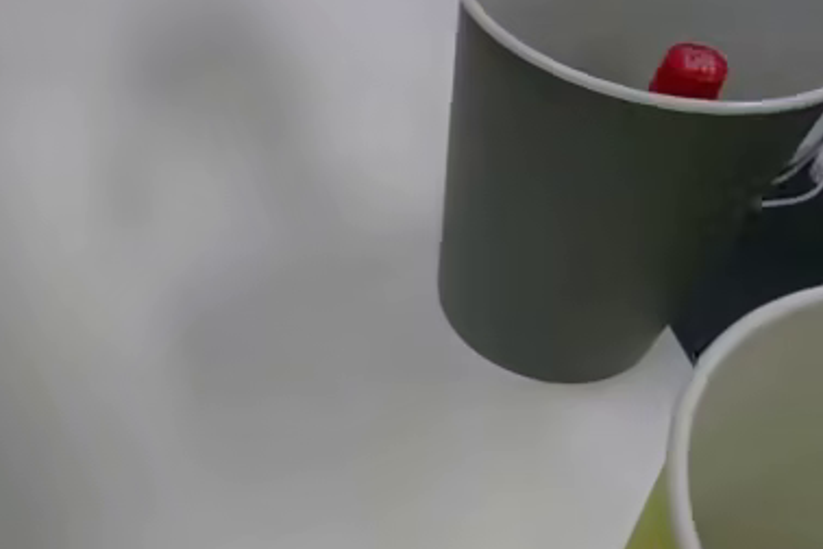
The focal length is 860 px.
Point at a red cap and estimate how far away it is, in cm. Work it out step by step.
Location: (684, 68)
Endpoints: (659, 65), (726, 76)
Span in the image = √((726 - 659)² + (76 - 65)²) = 68 px
Physical span ≈ 3.1 cm
Depth = focal length · physical span / span in the image = 860 · 3.1 / 68 = 39.2 cm
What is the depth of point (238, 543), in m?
0.487
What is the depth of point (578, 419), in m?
0.543
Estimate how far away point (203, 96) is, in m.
0.735
